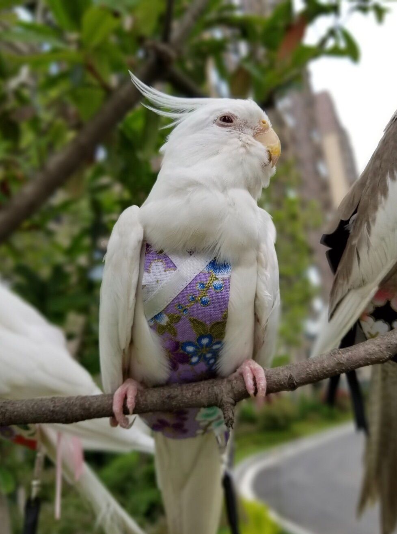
Prompt: how far is the pink ribbon near x=74, y=461 from the purple floral fabric harness near x=186, y=330 in real life
Report lengths in centimeters. Leave out the unit.
Response: 14.8

Prompt: how much behind the spot at x=186, y=274 is the spot at x=179, y=441
Report lengths in centimeters. Leave out the unit.
Response: 4.2

Prompt: I'm wondering how far the spot at x=186, y=274 is from the spot at x=124, y=377. Report lengths in centimeters. Leave out the unit.
Response: 6.3

Prompt: Report the depth value at the purple floral fabric harness. Report lengths in centimeters. Leave out the unit.
Response: 27.9

Prompt: From the camera, how far is the pink ribbon in centimeters? Leave out the unit.
Response: 37.8

Prompt: How far is the spot at x=179, y=441 to the spot at x=108, y=325 in centimeters? Leave out the unit.
Response: 7.2

Prompt: distance camera the spot at x=124, y=377
Report lengths in centimeters. Leave out the unit.
Response: 30.2

